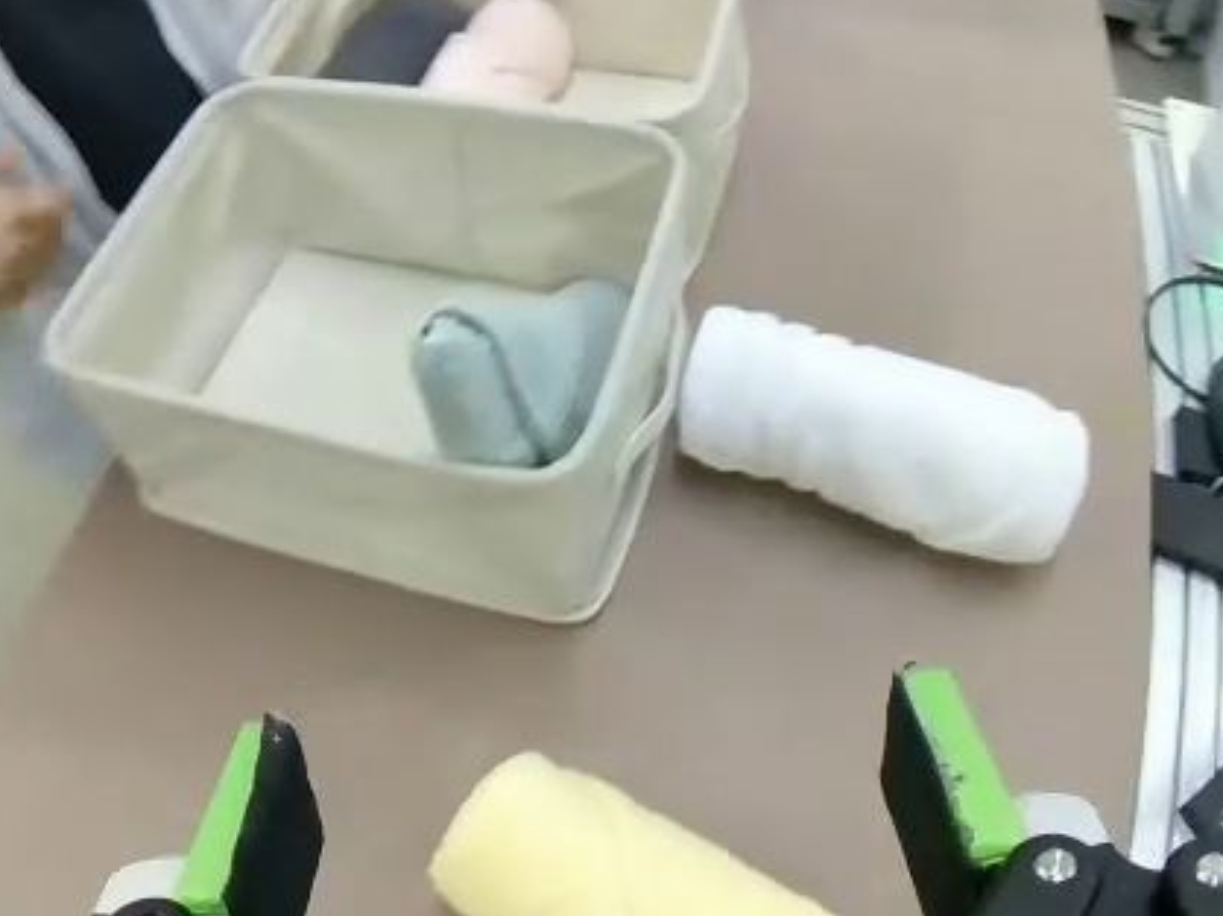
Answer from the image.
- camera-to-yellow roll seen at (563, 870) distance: 15.3in.
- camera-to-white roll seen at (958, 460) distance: 18.6in.
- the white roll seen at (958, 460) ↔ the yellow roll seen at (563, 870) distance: 10.4in.
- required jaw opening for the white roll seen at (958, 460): 3.2in.
